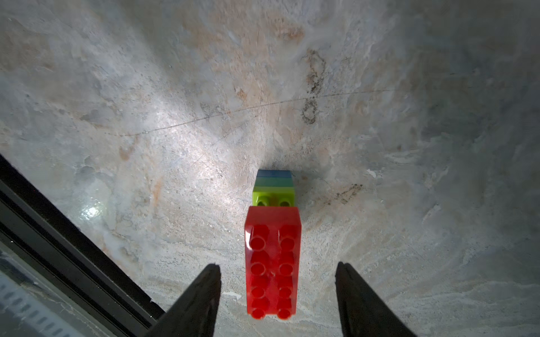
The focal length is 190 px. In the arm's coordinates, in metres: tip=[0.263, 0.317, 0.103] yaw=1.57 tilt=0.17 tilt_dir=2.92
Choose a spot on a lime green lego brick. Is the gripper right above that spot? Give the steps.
Lime green lego brick: pixel (269, 195)
Where the gripper would land: (272, 241)
Error right in the image ≈ -0.002 m
Error up in the image ≈ 0.012 m
Image right, in the arm's axes = (cos(yaw), sin(yaw)) = (cos(1.57), sin(1.57)) = (0.001, 1.000)
Image up, in the arm's axes = (-sin(yaw), cos(yaw)) = (-1.000, 0.001)
Move = error right * image right + error up * image up = -0.002 * (0.001, 1.000) + 0.012 * (-1.000, 0.001) = (-0.012, -0.002) m
Target = tip + move = (0.263, 0.317) + (-0.012, -0.002) = (0.251, 0.315) m
Distance to move = sqrt((-0.012)^2 + (-0.002)^2) = 0.012 m
Lined up (within 0.02 m)? 0.012 < 0.02, so yes
